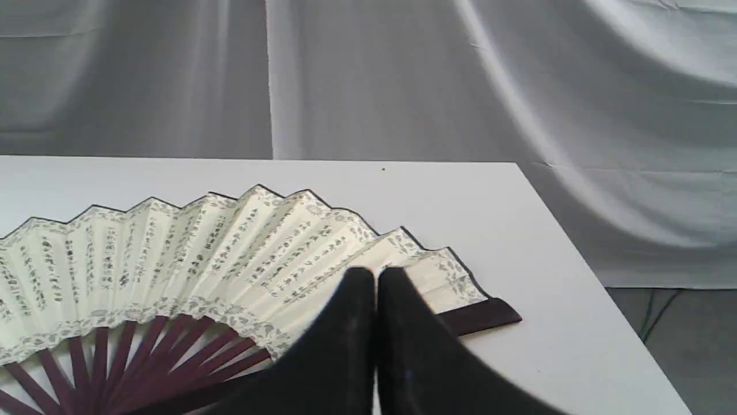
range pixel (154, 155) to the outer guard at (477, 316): 1.28 m
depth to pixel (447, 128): 1.45 m
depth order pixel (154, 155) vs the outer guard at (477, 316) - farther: pixel (154, 155)
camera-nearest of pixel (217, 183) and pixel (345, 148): pixel (217, 183)
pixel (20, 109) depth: 1.42 m
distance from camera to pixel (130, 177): 0.63 m
